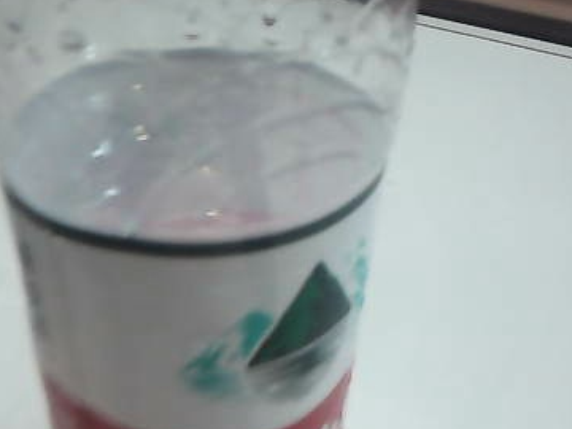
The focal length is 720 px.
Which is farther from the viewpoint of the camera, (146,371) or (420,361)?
(420,361)

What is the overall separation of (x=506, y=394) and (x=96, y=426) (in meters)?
0.166

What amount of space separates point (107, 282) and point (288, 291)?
2.5 cm

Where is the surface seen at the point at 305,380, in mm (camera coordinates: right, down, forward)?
(3, 27, 116)

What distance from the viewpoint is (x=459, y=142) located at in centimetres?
38.5

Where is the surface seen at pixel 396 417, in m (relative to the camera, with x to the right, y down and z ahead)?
(0.035, 0.065, 0.232)

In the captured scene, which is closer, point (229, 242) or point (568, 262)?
point (229, 242)

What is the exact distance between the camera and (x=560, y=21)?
541mm

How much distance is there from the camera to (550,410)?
0.784 ft

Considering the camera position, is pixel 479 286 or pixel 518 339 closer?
pixel 518 339

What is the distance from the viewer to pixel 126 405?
109 millimetres

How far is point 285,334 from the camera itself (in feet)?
0.349

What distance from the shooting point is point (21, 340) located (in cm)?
24.7

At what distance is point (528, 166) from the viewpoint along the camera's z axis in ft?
1.209

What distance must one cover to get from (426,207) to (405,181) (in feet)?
0.072

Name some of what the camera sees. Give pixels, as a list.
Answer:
- water [191,151]

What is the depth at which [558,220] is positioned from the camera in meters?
0.330

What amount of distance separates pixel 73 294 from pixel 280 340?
3.1cm
